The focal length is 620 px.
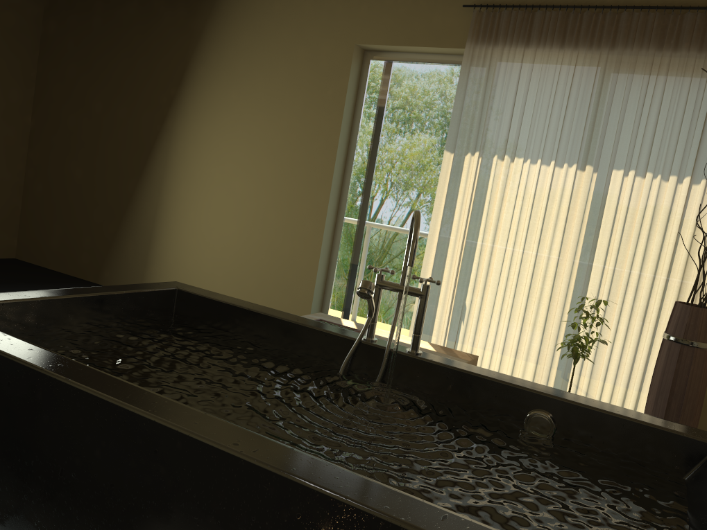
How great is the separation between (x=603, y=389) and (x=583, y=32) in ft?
7.14

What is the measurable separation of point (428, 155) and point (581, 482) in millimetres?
3240

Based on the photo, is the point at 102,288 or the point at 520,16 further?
the point at 520,16

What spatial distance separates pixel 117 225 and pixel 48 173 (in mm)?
1094

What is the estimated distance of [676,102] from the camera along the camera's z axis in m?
3.53

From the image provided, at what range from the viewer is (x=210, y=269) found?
17.0 ft

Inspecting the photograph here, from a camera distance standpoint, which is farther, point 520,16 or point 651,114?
point 520,16

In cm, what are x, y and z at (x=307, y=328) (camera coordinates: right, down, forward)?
(-16, 22, 214)

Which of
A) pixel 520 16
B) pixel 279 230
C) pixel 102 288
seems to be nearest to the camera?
pixel 102 288

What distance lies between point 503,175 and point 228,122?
92.1 inches

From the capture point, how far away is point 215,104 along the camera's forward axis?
5.10m

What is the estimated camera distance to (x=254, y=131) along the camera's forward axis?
493cm

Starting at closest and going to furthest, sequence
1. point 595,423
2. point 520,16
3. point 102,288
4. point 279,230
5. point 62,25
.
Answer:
1. point 595,423
2. point 102,288
3. point 520,16
4. point 279,230
5. point 62,25

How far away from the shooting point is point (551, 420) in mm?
1755

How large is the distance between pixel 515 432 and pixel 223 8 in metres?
4.47

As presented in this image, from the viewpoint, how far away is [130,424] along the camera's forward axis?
118cm

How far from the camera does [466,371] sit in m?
1.88

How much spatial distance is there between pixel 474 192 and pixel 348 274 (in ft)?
3.99

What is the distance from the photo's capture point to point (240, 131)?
499 centimetres

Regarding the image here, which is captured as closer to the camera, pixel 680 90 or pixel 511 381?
pixel 511 381

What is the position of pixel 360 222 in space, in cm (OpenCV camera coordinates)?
(5, -33, 470)

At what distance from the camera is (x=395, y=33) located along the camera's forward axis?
4345 mm

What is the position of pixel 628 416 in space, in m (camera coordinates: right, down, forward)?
(0.75, 0.41, 1.68)
